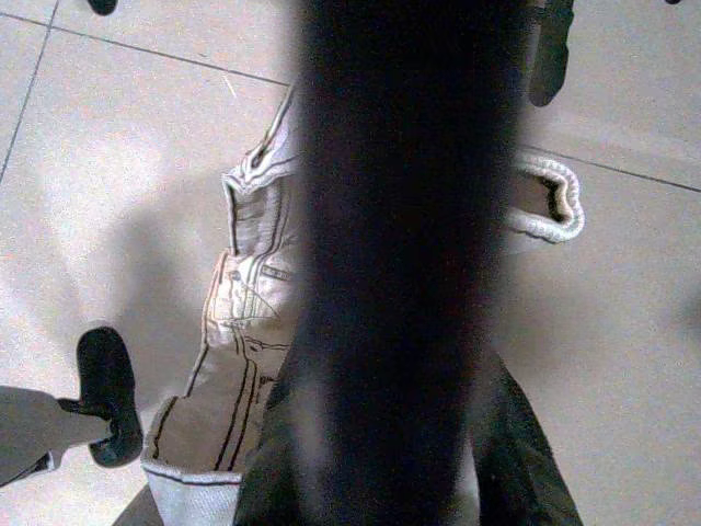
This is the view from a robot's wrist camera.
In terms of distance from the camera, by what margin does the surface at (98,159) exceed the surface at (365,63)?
about 52.4 cm
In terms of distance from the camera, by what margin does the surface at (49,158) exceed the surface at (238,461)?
about 53.0 cm
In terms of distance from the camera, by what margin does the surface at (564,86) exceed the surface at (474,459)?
about 56.5 cm
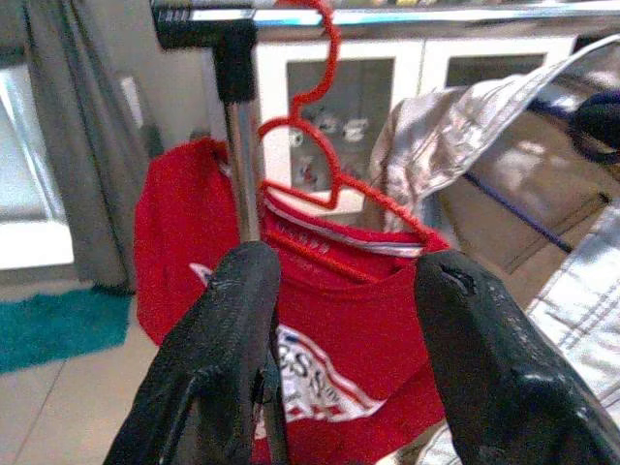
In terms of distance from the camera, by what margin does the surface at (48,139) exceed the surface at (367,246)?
about 70.6 cm
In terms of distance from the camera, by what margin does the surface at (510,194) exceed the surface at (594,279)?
about 6.7 cm
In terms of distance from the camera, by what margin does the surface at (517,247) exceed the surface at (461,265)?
about 23.3 cm
